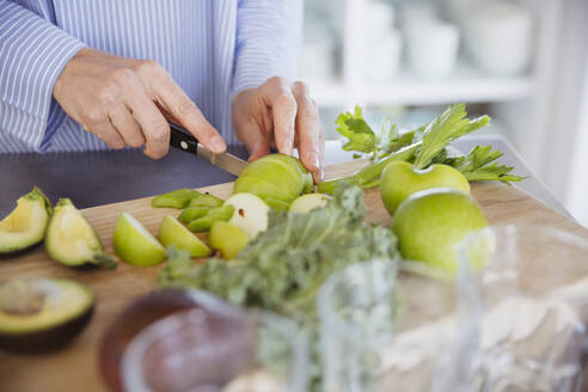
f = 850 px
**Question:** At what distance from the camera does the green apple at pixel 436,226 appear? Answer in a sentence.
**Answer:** From the viewpoint of this photo, the green apple at pixel 436,226 is 73.2 centimetres away.

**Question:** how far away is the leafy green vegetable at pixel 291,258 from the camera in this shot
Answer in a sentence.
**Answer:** From the look of it, the leafy green vegetable at pixel 291,258 is 64.2 centimetres from the camera.

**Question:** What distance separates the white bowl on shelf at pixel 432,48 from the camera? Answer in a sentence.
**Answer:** The scene depth at the white bowl on shelf at pixel 432,48 is 170.3 centimetres.

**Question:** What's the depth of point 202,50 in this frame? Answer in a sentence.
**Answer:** The range from the camera to point 202,50 is 114.5 centimetres.

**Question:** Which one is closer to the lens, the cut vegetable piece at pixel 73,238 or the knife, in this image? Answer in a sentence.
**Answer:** Of the cut vegetable piece at pixel 73,238 and the knife, the lower depth value goes to the cut vegetable piece.

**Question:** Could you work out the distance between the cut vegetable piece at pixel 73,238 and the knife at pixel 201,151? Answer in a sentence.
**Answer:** The direct distance between the cut vegetable piece at pixel 73,238 and the knife at pixel 201,151 works out to 23.6 centimetres.

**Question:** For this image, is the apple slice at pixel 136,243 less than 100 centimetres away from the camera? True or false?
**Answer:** true

